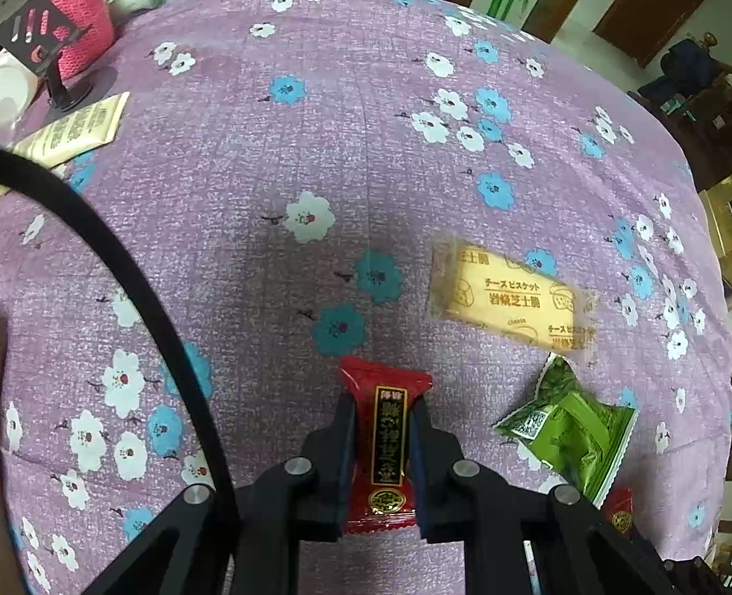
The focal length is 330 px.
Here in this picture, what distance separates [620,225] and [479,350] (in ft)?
0.488

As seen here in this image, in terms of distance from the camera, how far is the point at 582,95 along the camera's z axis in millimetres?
216

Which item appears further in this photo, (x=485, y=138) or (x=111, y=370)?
(x=485, y=138)

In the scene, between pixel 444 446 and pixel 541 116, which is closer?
pixel 444 446

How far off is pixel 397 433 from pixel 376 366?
27 mm

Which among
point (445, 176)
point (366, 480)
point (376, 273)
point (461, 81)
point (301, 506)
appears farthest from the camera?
point (461, 81)

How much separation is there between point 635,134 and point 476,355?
0.300 m

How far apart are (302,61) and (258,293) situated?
16.0cm

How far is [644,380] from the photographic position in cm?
14.6

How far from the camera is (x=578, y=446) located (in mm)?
105

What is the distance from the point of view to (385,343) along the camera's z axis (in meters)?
0.133

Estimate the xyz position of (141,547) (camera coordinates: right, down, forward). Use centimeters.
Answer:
(-4.8, 5.0, 4.2)

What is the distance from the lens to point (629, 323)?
155mm

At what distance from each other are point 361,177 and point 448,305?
75 mm

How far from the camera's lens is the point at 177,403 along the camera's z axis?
0.369ft

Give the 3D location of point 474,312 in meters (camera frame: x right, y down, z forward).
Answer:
(0.045, 0.006, 0.131)

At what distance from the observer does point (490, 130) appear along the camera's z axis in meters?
0.182

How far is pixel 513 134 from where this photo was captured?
0.184 metres

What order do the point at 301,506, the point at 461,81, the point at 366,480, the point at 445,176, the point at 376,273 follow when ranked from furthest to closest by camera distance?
the point at 461,81 → the point at 445,176 → the point at 376,273 → the point at 366,480 → the point at 301,506

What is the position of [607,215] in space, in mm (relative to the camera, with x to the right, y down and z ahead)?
(160, -59, 175)

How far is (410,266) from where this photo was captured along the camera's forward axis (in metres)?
0.145

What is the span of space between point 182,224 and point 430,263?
4.55 inches
